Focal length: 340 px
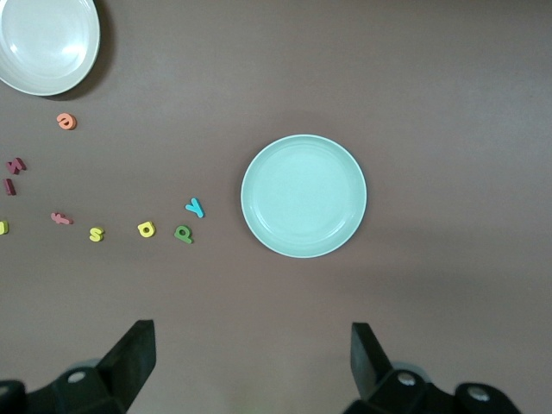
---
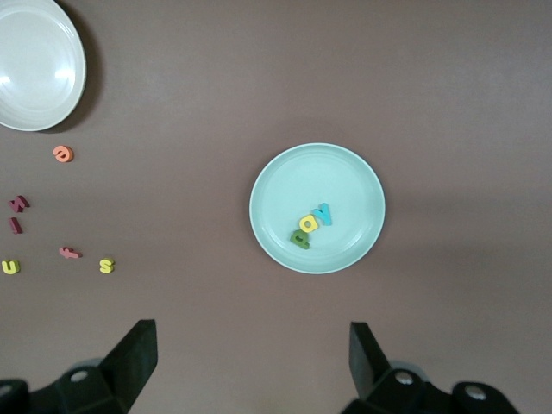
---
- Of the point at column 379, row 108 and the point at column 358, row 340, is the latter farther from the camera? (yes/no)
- no
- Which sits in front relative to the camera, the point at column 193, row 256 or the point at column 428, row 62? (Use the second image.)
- the point at column 428, row 62
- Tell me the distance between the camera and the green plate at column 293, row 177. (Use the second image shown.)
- 50.5 centimeters
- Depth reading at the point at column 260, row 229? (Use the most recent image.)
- 50.9 centimeters
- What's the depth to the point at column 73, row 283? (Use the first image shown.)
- 61.1 centimeters
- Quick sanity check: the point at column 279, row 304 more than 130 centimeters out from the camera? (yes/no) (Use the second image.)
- no
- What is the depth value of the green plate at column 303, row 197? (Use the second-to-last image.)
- 55.1 centimeters
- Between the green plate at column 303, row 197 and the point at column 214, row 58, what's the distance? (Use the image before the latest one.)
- 26.0 centimeters
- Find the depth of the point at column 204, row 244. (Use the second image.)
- 54.6 centimeters
